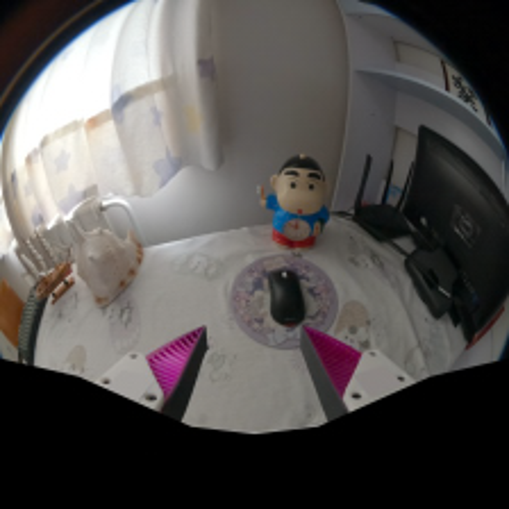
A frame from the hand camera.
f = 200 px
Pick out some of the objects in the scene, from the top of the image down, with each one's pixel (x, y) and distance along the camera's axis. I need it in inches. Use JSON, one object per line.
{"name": "cartoon boy figurine", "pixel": [301, 214], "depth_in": 15.9}
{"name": "round purple mouse pad", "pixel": [248, 301], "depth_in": 15.6}
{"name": "black computer mouse", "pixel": [287, 301], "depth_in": 14.2}

